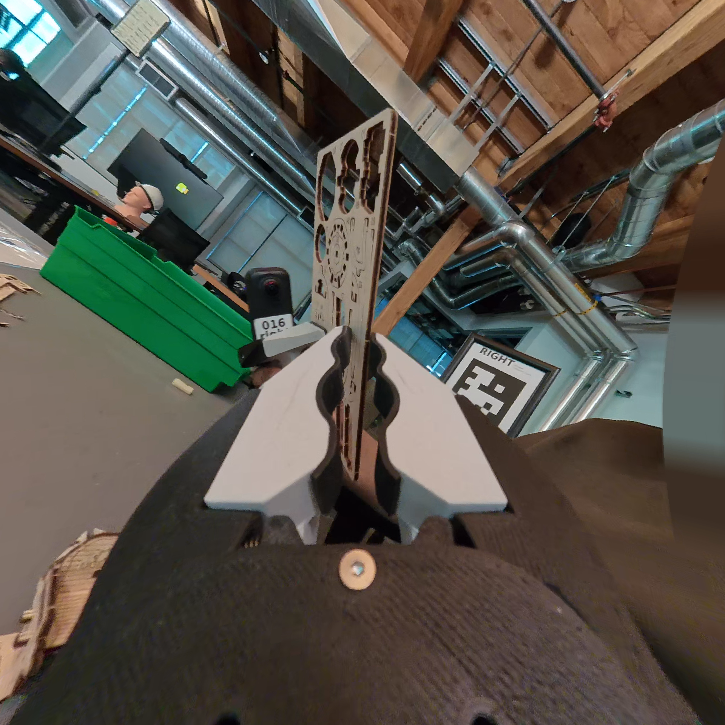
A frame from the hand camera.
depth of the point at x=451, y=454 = 0.07 meters
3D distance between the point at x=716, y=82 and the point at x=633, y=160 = 0.59 meters
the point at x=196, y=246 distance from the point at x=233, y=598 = 3.48 meters
